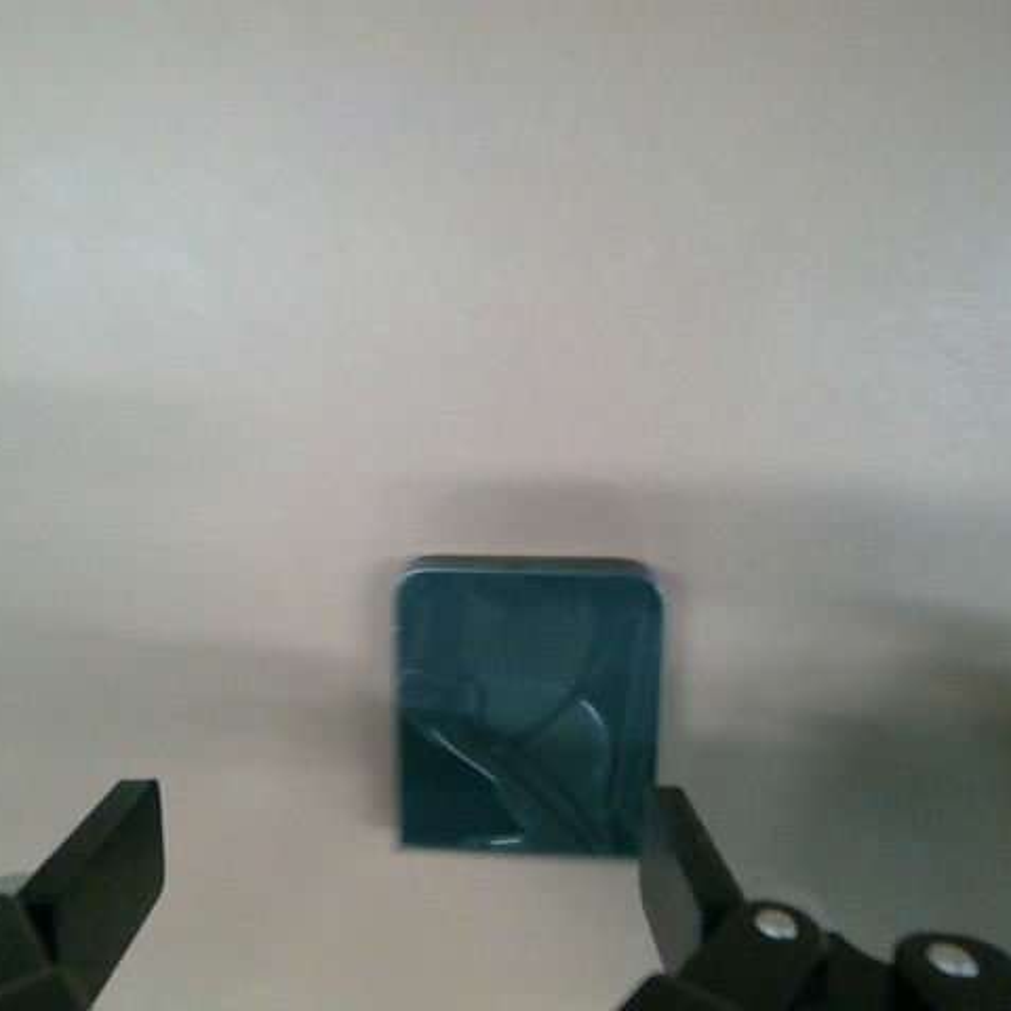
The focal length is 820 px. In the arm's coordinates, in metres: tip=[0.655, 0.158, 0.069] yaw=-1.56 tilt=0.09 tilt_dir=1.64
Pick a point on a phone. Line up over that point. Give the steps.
Phone: pixel (523, 708)
Spot straight below the gripper: (441, 698)
Gap right in the image ≈ 0.023 m
Gap up in the image ≈ -0.003 m
Image right, in the arm's axes = (cos(yaw), sin(yaw)) = (cos(-1.56), sin(-1.56)) = (0.011, -1.000)
Image up, in the arm's axes = (-sin(yaw), cos(yaw)) = (1.000, 0.011)
Move = gap right · image right + gap up · image up = 0.023 · (0.011, -1.000) + (-0.003) · (1.000, 0.011) = (-0.003, -0.023) m
New position = tip + move = (0.655, 0.158) + (-0.003, -0.023) = (0.652, 0.135) m
Distance to move = √((-0.003)² + (-0.023)²) = 0.023 m
Already lined up (within 0.02 m)? 0.023 ≥ 0.02, so no
